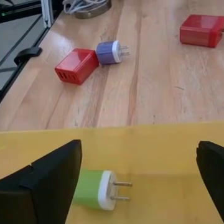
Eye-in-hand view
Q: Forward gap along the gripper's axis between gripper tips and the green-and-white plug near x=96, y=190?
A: The green-and-white plug near x=96, y=190: 0.03 meters.
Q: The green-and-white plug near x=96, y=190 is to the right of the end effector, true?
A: no
